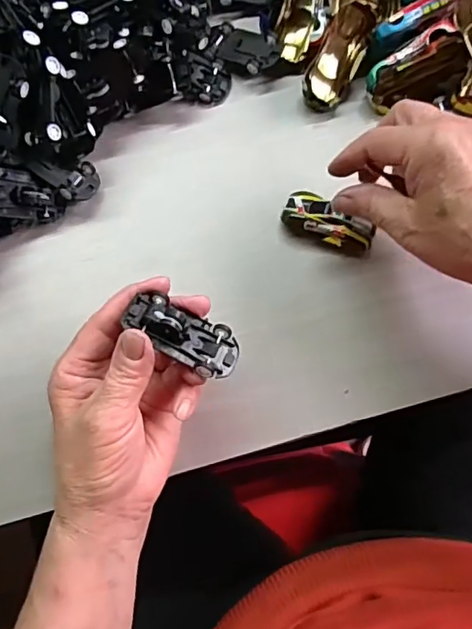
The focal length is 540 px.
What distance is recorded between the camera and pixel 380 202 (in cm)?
31.3

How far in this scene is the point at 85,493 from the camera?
274 mm

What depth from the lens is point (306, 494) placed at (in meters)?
0.599

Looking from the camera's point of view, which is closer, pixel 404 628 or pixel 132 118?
pixel 404 628

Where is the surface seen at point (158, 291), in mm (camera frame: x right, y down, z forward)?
(-43, -13, 296)

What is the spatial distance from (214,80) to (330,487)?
0.430 m

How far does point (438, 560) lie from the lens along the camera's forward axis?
0.368 meters

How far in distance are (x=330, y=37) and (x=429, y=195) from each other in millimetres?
170

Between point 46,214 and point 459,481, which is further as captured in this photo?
point 459,481

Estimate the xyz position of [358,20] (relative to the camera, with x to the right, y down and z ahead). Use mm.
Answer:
(84, -203, 379)

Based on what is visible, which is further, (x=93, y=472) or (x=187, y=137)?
(x=187, y=137)

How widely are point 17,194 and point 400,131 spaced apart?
23.8 centimetres

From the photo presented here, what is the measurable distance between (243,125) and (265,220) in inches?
3.08

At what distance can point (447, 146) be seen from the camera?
271 millimetres

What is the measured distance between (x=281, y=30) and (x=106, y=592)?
15.79 inches

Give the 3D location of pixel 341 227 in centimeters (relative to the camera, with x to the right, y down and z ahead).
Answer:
(6.9, -5.7, 35.6)

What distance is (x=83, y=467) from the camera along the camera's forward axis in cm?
27.4

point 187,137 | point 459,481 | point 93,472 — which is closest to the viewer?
point 93,472

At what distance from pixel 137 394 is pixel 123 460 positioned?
0.034 metres

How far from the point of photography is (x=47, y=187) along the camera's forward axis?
360 millimetres

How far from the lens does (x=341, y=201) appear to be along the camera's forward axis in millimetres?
329

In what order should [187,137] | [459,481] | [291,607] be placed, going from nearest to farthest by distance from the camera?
[291,607] → [187,137] → [459,481]

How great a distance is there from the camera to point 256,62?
390mm
